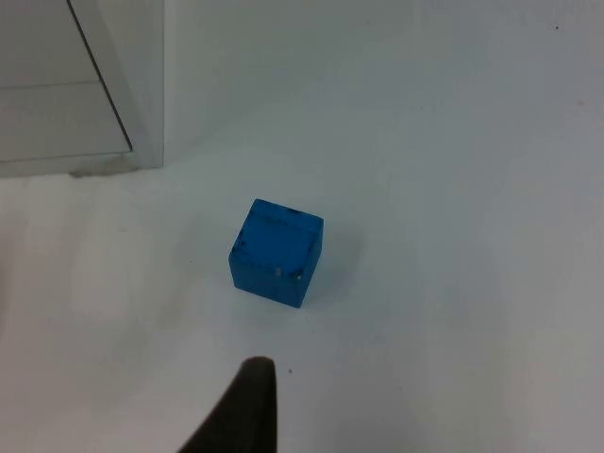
| width across the small blue cube block | 5.9 cm |
